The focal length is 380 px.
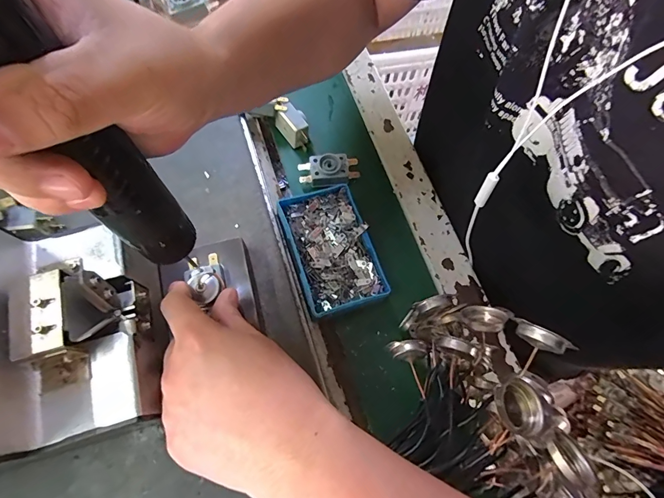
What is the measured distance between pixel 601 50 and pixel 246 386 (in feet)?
0.860

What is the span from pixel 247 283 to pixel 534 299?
0.782 ft

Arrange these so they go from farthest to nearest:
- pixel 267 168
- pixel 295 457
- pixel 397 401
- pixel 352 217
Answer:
pixel 267 168
pixel 352 217
pixel 397 401
pixel 295 457

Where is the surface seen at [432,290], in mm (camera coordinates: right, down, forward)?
(93, 38, 352)

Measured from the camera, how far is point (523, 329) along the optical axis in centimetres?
20.9

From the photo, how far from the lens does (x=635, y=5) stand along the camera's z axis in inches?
7.35

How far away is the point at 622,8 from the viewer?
19.2 centimetres

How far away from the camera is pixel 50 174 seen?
127 mm

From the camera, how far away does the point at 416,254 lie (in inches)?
14.35

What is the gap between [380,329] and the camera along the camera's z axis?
1.118ft

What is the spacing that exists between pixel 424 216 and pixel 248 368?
0.242 m

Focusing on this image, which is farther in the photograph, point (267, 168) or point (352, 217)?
point (267, 168)

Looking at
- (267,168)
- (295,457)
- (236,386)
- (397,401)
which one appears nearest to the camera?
(295,457)

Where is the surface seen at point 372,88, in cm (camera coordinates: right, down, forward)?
(4.6, -18.2, 43.3)

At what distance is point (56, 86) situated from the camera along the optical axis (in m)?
0.107

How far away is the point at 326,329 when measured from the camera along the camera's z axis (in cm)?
33.7

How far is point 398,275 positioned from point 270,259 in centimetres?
12.0

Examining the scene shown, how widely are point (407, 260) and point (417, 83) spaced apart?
48.0 cm

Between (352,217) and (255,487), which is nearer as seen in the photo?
(255,487)

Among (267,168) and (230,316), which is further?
(267,168)

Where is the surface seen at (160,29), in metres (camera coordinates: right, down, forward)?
(-0.066, -0.084, 0.147)

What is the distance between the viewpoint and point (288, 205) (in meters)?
0.359

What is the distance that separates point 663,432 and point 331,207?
0.521m
